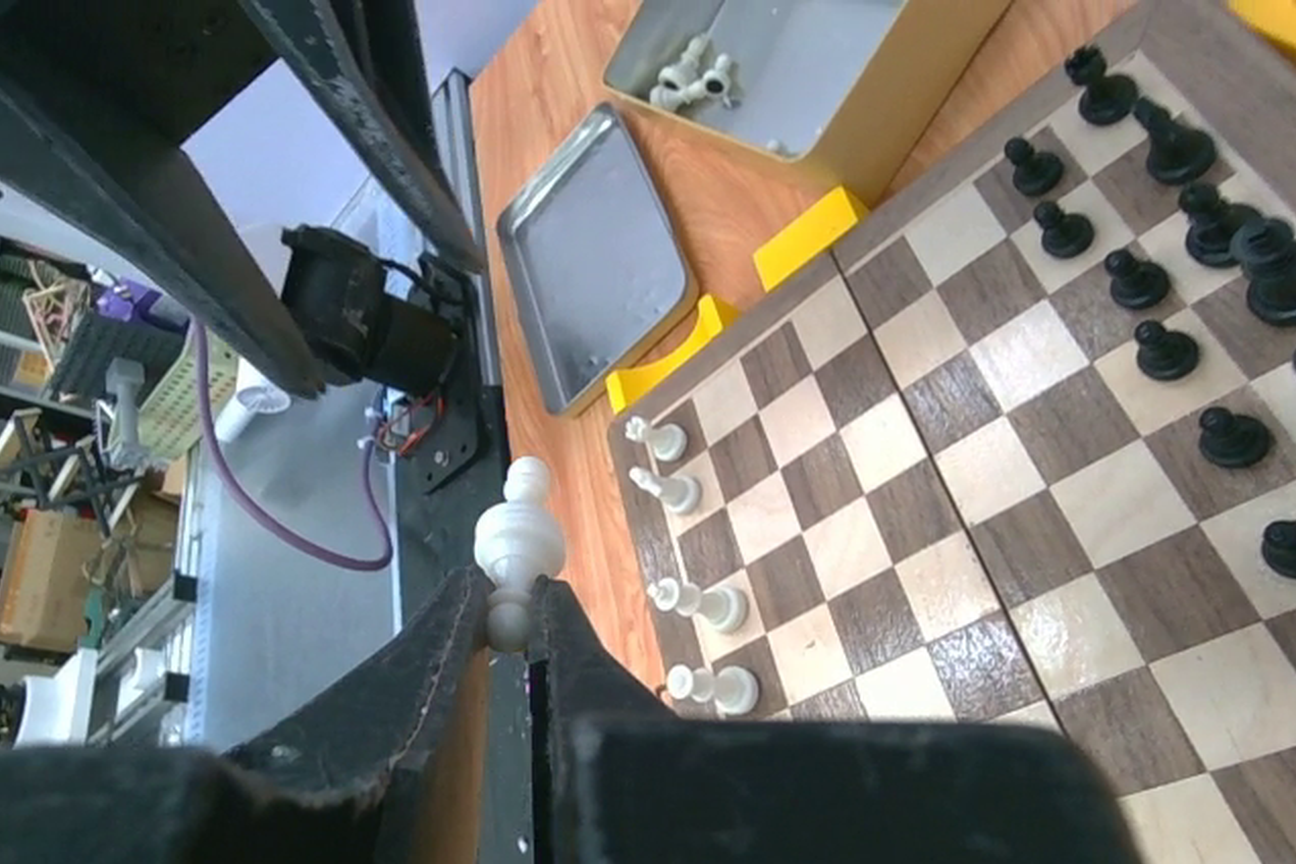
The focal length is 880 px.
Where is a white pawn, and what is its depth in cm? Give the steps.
Location: (520, 541)
Edge pixels: (477, 562), (565, 546)
Apparent size = sqrt((565 - 477)^2 + (562 - 546)^2) = 89 px
Physical size ≈ 1.5 cm
Depth = focal length * physical size / apparent size = 880 * 1.5 / 89 = 14.8 cm
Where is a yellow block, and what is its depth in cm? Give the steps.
Location: (832, 214)
Edge pixels: (758, 275), (855, 198)
Apparent size = sqrt((855 - 758)^2 + (275 - 198)^2) = 124 px
Physical size ≈ 5.2 cm
Depth = focal length * physical size / apparent size = 880 * 5.2 / 124 = 36.9 cm
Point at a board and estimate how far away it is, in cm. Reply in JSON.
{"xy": [970, 520], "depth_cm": 29.8}
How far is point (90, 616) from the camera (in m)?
3.304
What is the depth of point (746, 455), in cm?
38.2
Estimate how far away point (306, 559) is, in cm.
75.7
